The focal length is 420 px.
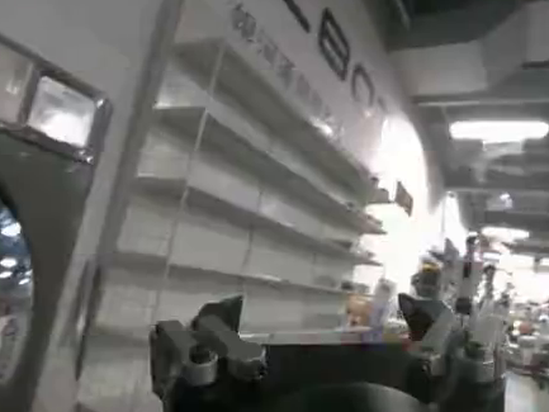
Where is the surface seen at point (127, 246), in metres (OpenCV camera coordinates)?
(-0.637, 0.177, 1.878)

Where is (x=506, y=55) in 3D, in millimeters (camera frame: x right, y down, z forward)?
(3054, -1985, 5289)

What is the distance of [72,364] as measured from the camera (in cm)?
177.0

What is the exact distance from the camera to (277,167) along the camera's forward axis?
260.7cm

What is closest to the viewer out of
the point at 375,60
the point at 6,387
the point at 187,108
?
the point at 6,387

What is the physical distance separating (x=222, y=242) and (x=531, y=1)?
439.3 centimetres

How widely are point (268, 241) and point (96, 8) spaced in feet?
5.842

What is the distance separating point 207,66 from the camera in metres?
2.053

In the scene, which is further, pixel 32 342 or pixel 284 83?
pixel 284 83

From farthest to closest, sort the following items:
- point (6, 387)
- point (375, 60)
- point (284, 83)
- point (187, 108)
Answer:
point (375, 60) > point (284, 83) > point (187, 108) > point (6, 387)

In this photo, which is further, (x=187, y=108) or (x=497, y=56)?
(x=497, y=56)

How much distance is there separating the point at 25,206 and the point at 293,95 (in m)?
2.759

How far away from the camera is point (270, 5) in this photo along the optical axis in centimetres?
291.4

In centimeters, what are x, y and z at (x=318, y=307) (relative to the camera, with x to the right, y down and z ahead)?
(41.4, 93.7, 386.3)

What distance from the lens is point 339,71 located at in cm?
400.0

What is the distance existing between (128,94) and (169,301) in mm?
1032

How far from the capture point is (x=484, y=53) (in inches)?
197.32

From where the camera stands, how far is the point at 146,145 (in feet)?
6.415

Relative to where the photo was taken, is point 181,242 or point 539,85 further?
point 539,85

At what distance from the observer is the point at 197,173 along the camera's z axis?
2339mm

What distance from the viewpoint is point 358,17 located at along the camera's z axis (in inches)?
169.86

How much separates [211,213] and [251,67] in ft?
2.761

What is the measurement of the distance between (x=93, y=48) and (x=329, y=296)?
2986 millimetres
